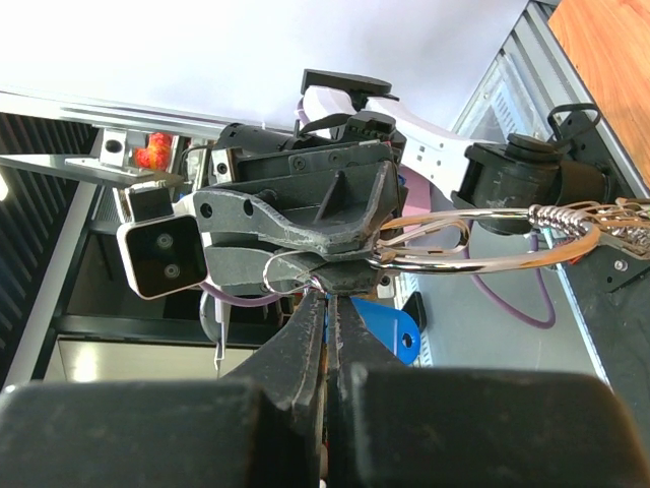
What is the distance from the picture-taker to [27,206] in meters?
3.44

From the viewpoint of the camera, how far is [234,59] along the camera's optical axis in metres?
0.65

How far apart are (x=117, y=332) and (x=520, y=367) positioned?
379.8 centimetres

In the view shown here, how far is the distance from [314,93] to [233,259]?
362mm

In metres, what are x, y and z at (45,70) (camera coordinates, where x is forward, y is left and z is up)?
(0.648, 0.419, 0.260)

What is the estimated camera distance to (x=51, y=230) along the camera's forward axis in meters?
3.85

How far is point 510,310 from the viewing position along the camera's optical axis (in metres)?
0.54

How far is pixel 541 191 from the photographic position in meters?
0.38

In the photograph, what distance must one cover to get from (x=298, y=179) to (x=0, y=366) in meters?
3.94

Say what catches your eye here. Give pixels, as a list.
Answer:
- keyring (470, 267)

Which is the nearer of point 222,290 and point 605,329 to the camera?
point 222,290

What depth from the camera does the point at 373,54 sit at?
0.65 metres

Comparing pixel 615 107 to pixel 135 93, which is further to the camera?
pixel 135 93

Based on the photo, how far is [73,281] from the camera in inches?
152.23

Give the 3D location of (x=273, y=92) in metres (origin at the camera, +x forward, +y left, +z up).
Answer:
(0.699, 0.082, 0.244)

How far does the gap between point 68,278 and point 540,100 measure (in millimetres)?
4151

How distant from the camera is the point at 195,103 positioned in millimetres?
711

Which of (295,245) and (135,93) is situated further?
(135,93)
